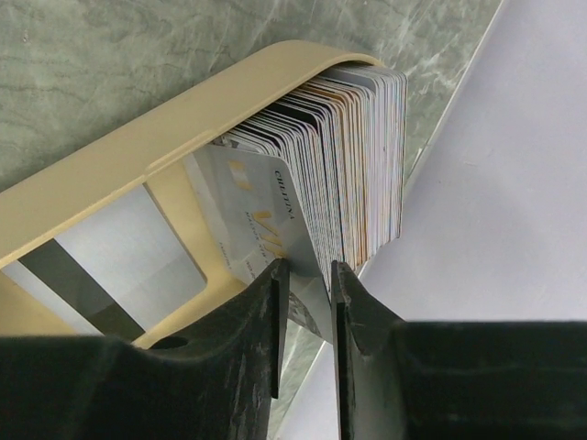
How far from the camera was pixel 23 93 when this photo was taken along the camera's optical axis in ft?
0.423

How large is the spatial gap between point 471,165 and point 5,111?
29.9 cm

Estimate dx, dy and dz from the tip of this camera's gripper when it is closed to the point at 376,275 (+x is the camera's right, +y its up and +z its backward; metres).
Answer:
(0.070, -0.033, -0.212)

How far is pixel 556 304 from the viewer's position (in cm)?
26.2

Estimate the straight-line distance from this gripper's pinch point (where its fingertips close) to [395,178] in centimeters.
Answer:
5.7

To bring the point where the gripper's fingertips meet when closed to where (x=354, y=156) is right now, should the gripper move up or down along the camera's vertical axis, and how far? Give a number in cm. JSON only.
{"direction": "up", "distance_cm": 4.1}

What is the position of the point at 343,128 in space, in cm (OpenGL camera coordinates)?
(1.7, 3.1, -13.6)

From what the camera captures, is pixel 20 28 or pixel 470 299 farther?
pixel 470 299

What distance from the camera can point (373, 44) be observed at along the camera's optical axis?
0.681 feet

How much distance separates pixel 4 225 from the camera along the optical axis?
0.117 m

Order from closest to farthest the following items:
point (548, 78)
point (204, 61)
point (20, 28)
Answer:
point (20, 28) < point (204, 61) < point (548, 78)

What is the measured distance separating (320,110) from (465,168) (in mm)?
229

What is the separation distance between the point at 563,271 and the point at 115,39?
0.294 meters

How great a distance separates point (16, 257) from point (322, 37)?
0.490ft

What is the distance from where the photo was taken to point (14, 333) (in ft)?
0.499

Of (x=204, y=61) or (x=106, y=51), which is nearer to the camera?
(x=106, y=51)

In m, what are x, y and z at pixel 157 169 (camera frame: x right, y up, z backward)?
(-0.039, 0.015, -0.118)

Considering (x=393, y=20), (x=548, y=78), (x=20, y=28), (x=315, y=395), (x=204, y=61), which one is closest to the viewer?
(x=20, y=28)

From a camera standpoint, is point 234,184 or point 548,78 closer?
point 234,184

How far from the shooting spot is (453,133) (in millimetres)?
320

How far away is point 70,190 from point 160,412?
0.098 meters

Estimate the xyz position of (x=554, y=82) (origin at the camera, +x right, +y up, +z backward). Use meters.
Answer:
(0.194, 0.102, -0.279)

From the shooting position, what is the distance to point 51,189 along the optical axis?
0.124 meters

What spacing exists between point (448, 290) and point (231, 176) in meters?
0.239

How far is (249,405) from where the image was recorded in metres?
0.068

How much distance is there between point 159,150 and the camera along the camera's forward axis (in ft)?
0.401

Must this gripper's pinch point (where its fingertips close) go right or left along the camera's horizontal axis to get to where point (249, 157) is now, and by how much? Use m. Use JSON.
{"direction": "left", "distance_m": 0.020}
